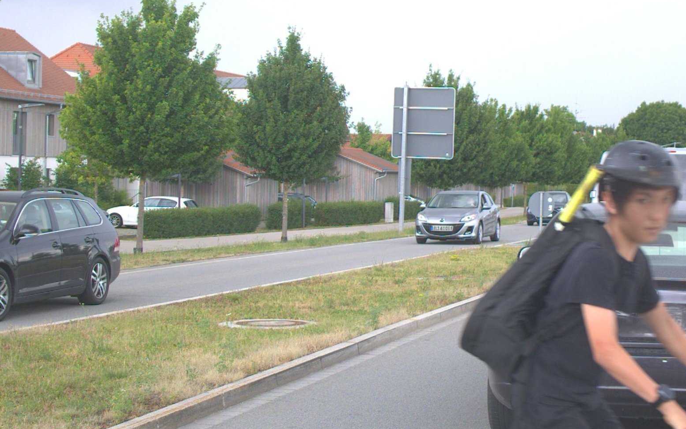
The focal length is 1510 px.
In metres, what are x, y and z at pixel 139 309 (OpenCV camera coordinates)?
(-2.46, 1.15, 18.30)

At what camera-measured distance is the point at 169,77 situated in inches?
1500

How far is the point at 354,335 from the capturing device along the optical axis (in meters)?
14.2

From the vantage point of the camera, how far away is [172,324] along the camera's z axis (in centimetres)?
1568

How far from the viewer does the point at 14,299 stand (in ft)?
54.6

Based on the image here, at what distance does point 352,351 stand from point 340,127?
124ft

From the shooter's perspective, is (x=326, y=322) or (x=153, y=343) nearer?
(x=153, y=343)

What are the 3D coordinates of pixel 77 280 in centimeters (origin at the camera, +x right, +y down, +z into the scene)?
(-311, 77, 1770)

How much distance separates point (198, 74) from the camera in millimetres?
37922

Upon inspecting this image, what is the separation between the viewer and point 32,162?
76780 millimetres

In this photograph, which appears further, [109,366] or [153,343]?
[153,343]

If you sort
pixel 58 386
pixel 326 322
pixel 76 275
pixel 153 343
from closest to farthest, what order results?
pixel 58 386 → pixel 153 343 → pixel 326 322 → pixel 76 275

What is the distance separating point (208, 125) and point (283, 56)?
44.5 ft

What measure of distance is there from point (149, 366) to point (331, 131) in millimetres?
38088

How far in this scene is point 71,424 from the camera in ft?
29.3

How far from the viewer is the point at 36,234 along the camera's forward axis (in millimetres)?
17037

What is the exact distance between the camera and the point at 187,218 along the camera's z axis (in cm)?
5503

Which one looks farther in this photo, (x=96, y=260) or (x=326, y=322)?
(x=96, y=260)

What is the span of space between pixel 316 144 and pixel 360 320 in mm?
33595

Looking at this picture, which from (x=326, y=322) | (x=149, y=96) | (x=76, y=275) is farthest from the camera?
(x=149, y=96)

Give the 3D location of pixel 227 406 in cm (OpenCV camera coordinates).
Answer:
(-76, 126, 999)

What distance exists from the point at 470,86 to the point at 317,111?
24.1 metres

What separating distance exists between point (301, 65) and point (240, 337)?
36.7 meters
